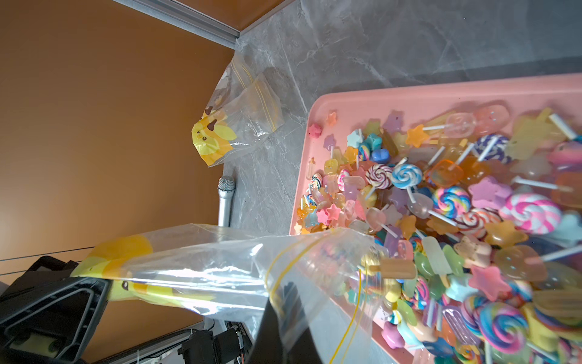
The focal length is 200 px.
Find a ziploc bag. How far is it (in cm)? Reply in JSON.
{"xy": [241, 116], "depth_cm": 39.9}
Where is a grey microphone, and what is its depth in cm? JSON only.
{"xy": [227, 186], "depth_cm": 57.0}
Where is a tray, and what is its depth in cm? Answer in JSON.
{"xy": [364, 101], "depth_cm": 26.8}
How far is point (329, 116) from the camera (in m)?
0.31
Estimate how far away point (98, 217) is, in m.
0.56
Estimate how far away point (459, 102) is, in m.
0.19
